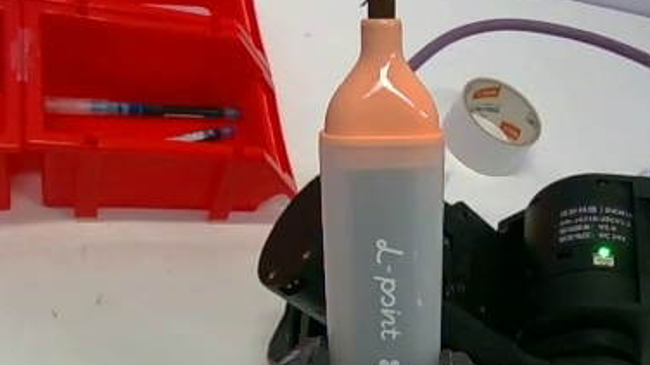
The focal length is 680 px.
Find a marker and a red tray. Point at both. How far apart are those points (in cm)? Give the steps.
Marker: at (83, 106), depth ≈ 49.2 cm
Red tray: at (90, 52), depth ≈ 46.5 cm
Offset in the image plane ≈ 3.5 cm
Depth offset = 49.2 - 46.5 = 2.7 cm
Distance = √(offset in the image plane² + depth offset²) = √(3.5² + 2.7²) = 4.4 cm
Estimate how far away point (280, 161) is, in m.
0.51
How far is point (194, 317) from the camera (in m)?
0.46
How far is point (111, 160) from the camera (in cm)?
41.7
